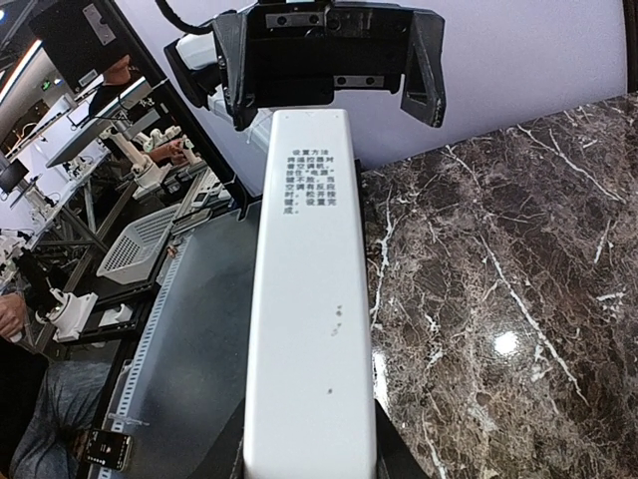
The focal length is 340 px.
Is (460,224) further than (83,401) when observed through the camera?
No

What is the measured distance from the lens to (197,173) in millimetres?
1155

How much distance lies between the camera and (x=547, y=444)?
239 mm

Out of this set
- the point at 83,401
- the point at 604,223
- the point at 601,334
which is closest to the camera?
the point at 601,334

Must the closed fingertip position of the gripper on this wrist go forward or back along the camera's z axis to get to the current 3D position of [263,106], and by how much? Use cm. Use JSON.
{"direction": "forward", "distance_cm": 12.2}

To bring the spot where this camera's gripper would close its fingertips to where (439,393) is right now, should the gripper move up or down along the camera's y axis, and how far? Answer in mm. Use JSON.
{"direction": "down", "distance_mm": 120}

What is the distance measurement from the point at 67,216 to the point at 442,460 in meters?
3.603

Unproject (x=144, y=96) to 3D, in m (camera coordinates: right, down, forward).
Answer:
(-0.419, -0.364, 0.745)

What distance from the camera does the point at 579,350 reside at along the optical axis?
0.282 meters

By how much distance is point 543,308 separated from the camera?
13.30 inches

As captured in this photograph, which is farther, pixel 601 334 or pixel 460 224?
pixel 460 224

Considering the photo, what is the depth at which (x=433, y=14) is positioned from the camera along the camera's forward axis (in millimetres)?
162

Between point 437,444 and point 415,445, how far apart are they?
0.079 feet

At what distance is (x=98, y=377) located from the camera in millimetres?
663

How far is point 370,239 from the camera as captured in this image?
0.559 meters

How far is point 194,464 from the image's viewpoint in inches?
15.73

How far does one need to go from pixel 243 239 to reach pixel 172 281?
20.4 centimetres

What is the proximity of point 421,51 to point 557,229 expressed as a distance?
387mm

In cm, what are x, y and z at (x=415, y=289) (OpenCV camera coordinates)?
(14.5, 6.8, 45.2)

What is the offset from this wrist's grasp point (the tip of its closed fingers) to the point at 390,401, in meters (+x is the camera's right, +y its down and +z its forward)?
(0.093, 0.135, 0.266)

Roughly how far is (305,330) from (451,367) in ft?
1.136

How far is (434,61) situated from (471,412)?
156 millimetres

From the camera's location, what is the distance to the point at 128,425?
0.072 m

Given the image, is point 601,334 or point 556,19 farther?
point 556,19

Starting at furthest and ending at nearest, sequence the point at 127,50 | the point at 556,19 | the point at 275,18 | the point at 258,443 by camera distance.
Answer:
the point at 127,50, the point at 556,19, the point at 275,18, the point at 258,443

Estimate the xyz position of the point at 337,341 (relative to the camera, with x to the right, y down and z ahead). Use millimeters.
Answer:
(6, 23, 75)

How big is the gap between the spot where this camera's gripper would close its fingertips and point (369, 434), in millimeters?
34
